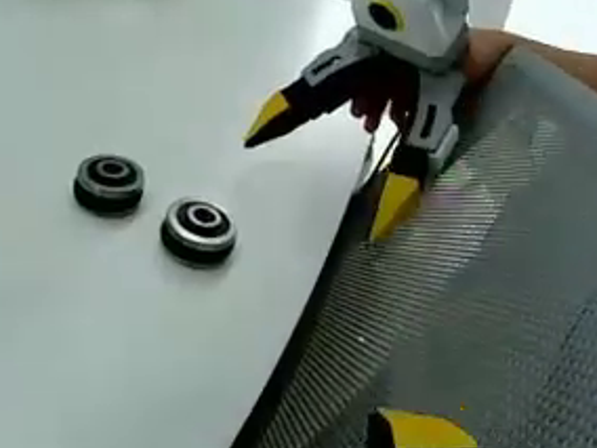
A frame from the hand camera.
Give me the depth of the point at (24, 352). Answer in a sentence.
The point at (24, 352) has a depth from the camera of 160 mm.
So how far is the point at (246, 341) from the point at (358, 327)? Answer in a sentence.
The segment joining the point at (246, 341) and the point at (358, 327) has a length of 64 mm.
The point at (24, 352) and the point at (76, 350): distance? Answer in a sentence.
Measured point to point, the point at (24, 352) and the point at (76, 350) are 24 mm apart.
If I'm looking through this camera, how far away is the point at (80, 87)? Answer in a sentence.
The point at (80, 87) has a depth from the camera of 367 mm.
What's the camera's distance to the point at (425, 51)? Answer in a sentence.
From where the picture was taken, the point at (425, 51) is about 289 mm away.
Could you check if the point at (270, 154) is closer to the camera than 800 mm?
Yes.
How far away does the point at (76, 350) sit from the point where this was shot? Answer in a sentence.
In this image, the depth of the point at (76, 350) is roughly 174 mm.
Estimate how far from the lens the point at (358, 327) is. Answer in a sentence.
Looking through the camera, the point at (358, 327) is about 243 mm away.
